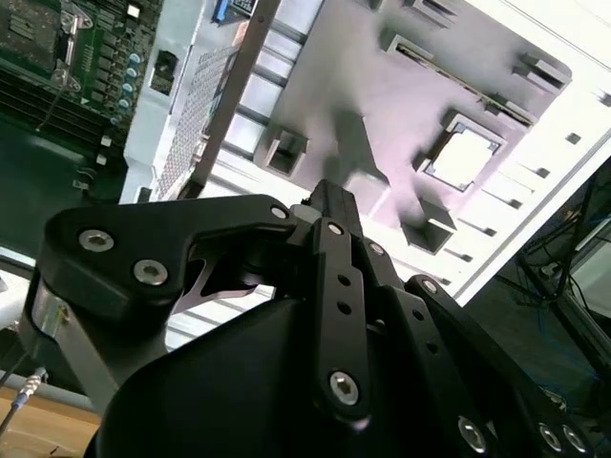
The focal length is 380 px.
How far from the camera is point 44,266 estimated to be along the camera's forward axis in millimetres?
73

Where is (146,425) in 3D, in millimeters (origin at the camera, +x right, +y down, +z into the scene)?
(-22, 28, 52)

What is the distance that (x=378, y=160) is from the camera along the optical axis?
37.0 centimetres

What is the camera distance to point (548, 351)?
169.3cm

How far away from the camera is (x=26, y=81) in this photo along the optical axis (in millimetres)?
327

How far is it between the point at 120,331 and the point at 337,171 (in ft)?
1.052

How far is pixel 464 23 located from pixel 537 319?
1.640 m

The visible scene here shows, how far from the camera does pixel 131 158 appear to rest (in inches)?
7.94

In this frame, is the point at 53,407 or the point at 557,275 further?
the point at 557,275

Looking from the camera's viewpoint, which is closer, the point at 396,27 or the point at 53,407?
the point at 396,27

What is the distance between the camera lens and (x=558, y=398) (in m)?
1.826

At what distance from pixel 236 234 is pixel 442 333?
6.5cm

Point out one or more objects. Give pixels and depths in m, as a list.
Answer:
- cpu (462, 156): 0.347 m
- grey fixture plate (382, 96): 0.338 m

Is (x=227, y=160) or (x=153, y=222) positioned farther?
(x=227, y=160)

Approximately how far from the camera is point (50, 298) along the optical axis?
75 mm

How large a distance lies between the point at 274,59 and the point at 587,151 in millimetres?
311

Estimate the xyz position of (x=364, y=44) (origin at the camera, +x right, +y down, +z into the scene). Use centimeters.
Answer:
(5.0, -15.3, 31.6)

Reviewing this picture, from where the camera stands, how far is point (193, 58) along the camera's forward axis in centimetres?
18.3
